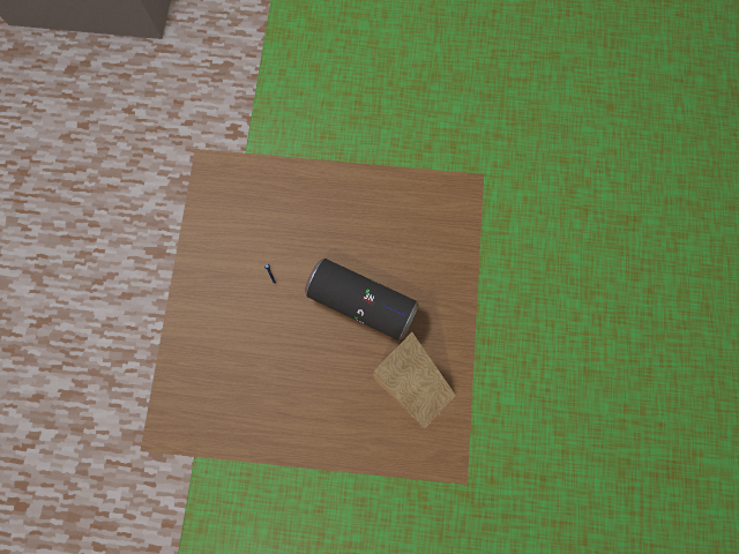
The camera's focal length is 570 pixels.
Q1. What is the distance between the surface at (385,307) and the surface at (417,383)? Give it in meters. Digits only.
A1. 0.096

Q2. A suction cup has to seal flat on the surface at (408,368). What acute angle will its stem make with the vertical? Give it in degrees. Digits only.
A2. 55

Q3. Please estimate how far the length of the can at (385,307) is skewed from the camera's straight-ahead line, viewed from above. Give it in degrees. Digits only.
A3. 64

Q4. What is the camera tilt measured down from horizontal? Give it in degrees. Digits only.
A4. 76

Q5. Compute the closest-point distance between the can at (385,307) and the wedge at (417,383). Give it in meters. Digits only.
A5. 0.006

